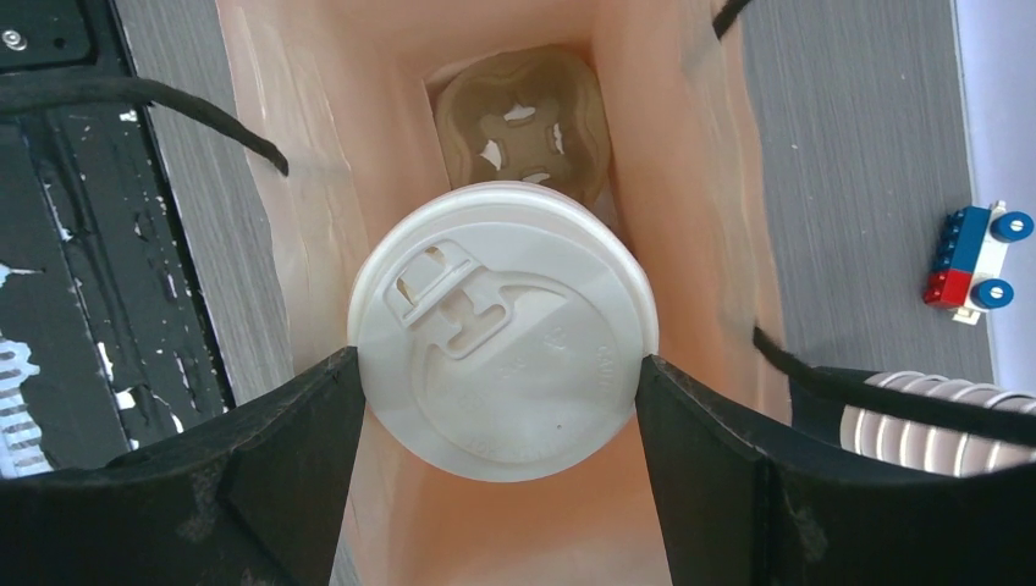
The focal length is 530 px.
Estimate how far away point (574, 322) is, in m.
0.138
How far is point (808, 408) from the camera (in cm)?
41.9
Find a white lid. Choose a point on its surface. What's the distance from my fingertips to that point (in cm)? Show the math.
Where the fingertips would meet: pixel (500, 363), depth ~ 14.9 cm
White lid: pixel (505, 318), depth ~ 13.9 cm
Ahead = object depth - fingertip depth = 13.9 - 14.9 = -1.0 cm
Right of the fingertips ~ 0.1 cm
Down from the fingertips ~ -1.3 cm
Total distance = sqrt(ahead**2 + right**2 + down**2) = sqrt((-1.0)**2 + 0.1**2 + (-1.3)**2) = 1.6 cm
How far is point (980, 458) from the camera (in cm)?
29.6
